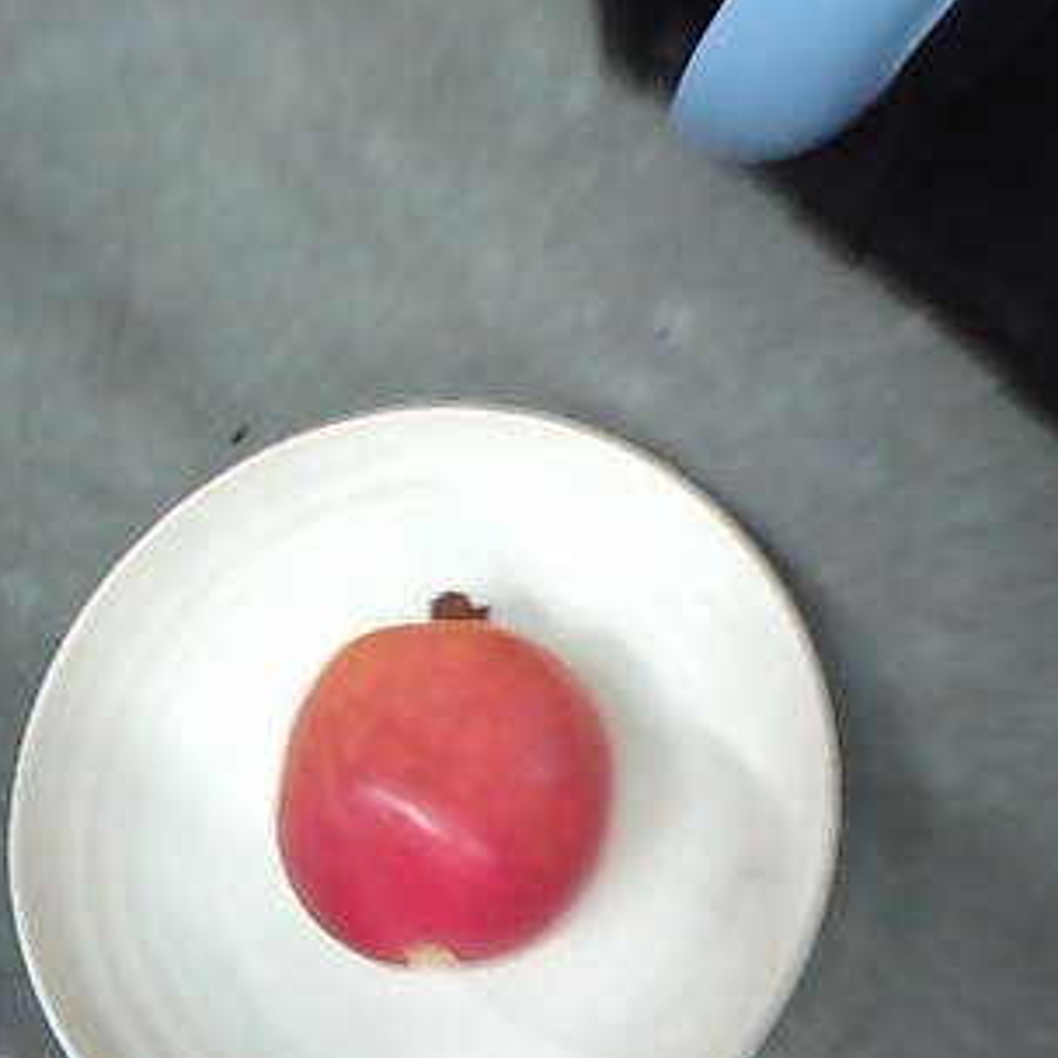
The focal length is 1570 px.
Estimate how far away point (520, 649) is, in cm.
35.1
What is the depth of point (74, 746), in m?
0.40
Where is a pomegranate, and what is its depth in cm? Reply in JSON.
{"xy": [447, 781], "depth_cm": 32.8}
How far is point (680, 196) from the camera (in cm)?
44.9
